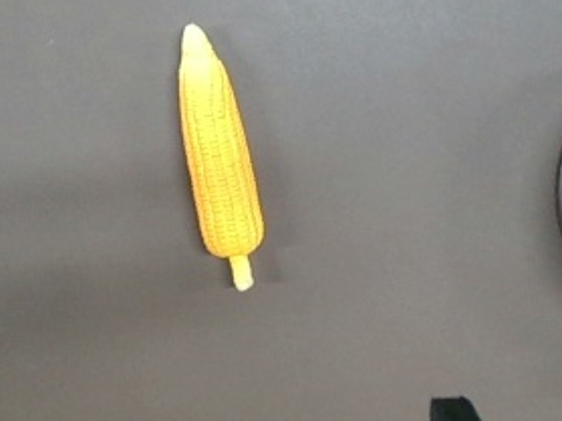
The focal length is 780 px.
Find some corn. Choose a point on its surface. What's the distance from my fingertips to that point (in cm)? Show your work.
Where the fingertips would meet: at (203, 409), depth ≈ 16.4 cm
Corn: at (224, 192), depth ≈ 58.2 cm
Ahead = object depth - fingertip depth = 58.2 - 16.4 = 41.8 cm
Right of the fingertips ≈ -1.2 cm
Down from the fingertips ≈ -1.0 cm
Straight-line distance = sqrt(ahead^2 + right^2 + down^2) = sqrt(41.8^2 + (-1.2)^2 + (-1.0)^2) = 41.8 cm
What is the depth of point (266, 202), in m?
0.631
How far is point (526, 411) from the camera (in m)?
0.645
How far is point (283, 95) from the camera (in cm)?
62.4
